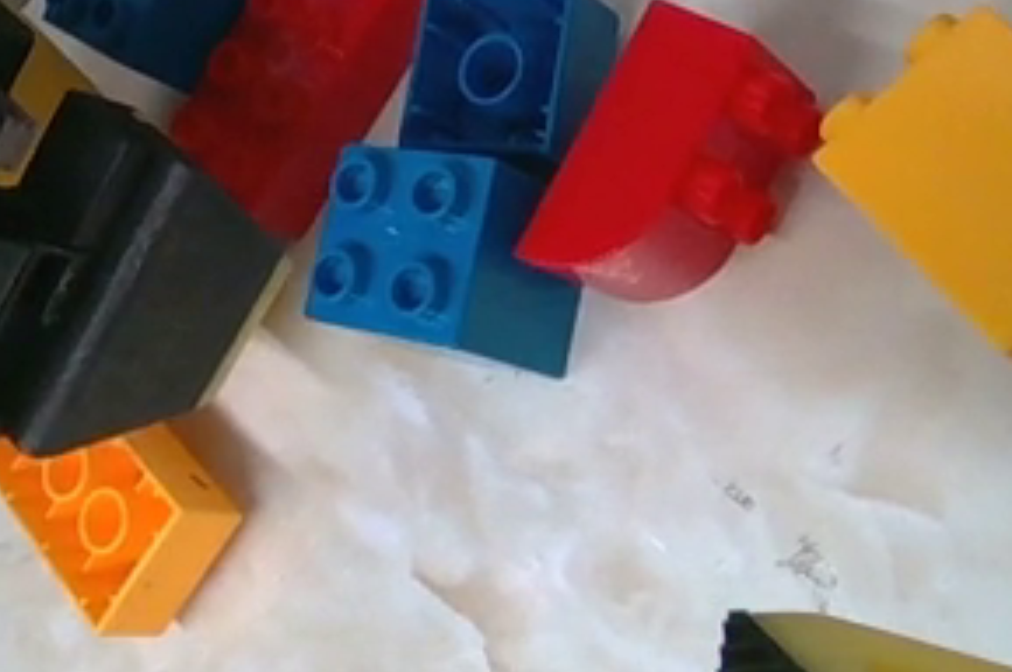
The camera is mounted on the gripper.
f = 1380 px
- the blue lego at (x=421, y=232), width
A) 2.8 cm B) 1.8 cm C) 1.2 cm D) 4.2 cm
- D
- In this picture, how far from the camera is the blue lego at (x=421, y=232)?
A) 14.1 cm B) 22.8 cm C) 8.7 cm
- B
